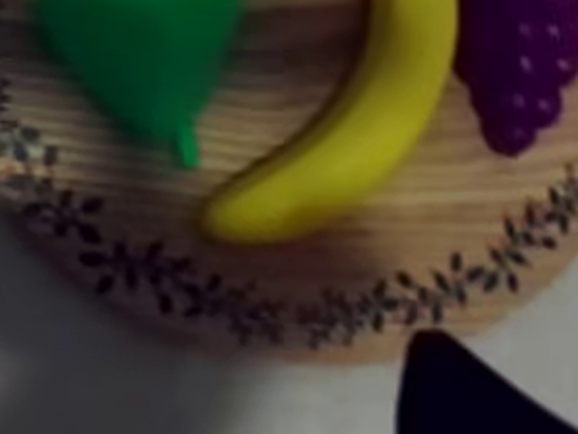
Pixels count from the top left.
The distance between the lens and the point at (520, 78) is 0.28 m.
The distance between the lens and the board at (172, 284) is 0.28 m.
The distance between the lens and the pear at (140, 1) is 0.23 m.
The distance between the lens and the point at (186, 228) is 0.28 m.
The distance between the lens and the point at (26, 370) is 0.28 m.
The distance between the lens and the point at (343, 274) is 0.30 m.
